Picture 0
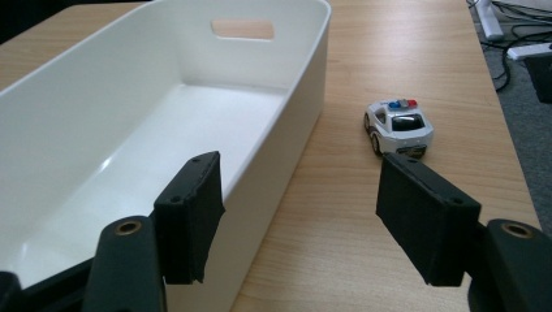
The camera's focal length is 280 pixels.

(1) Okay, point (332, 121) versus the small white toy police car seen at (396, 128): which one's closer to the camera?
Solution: The nearer one is the small white toy police car seen at (396, 128).
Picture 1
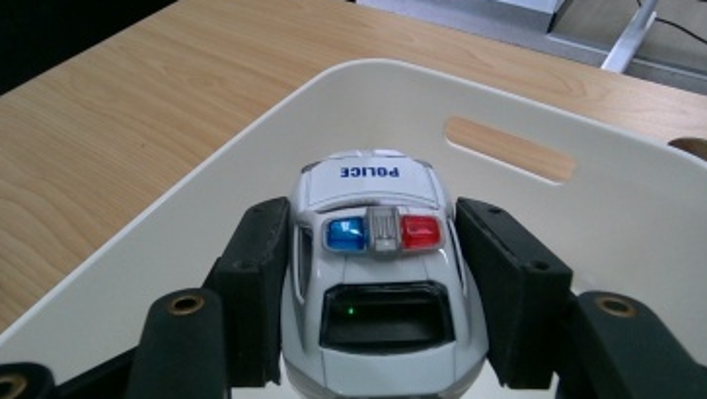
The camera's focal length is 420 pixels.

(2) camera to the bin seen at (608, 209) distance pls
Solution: About 0.22 meters from the camera.
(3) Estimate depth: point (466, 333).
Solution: 0.08 meters from the camera.
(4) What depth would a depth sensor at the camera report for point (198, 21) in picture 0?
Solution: It's about 0.29 meters away.
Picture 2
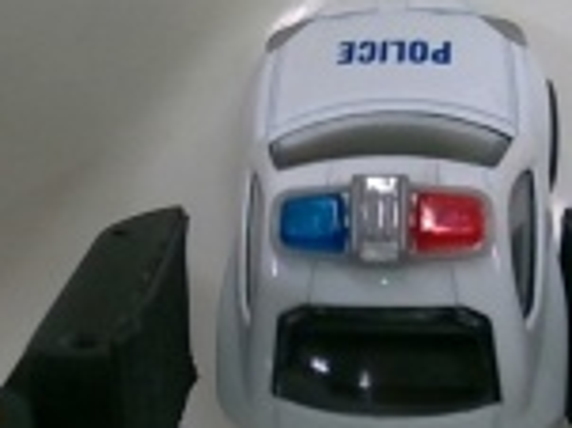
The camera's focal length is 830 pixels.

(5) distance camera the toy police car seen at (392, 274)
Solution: Looks like 0.08 meters.
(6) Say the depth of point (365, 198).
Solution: Roughly 0.08 meters from the viewpoint.
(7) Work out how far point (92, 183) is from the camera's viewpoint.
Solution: It's roughly 0.12 meters from the lens.
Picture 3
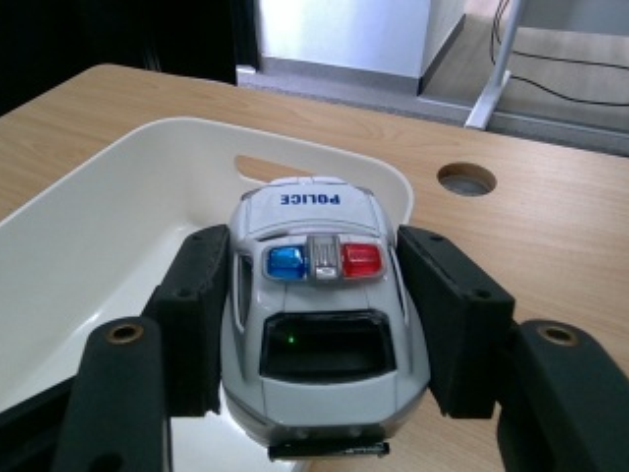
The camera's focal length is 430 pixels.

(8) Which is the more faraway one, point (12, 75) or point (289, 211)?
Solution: Point (12, 75), I'd say.
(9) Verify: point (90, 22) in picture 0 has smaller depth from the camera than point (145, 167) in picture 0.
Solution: Nope.
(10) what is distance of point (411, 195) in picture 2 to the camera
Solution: Close to 0.08 meters.
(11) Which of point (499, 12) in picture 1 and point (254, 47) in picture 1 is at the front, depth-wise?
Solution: It looks like point (254, 47) in picture 1 is nearer.
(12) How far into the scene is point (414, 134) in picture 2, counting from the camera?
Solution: Point (414, 134) in picture 2 sits about 0.09 meters away.
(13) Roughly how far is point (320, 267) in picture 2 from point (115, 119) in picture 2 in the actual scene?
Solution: Approximately 0.05 meters.
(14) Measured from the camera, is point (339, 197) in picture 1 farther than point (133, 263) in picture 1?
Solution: Nope.
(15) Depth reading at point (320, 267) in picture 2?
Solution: Point (320, 267) in picture 2 sits about 0.08 meters away.
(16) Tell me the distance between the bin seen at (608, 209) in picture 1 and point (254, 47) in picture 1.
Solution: 0.35 meters or so.
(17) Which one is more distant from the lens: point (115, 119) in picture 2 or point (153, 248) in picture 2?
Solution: Point (115, 119) in picture 2 is the farther one.
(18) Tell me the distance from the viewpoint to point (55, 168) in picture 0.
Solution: Depth: 0.24 meters.
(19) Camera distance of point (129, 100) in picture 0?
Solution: It's about 0.29 meters away.
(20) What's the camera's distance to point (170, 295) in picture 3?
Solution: The camera is 0.07 meters from point (170, 295) in picture 3.
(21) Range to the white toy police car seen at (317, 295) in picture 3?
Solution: 0.09 meters or so.
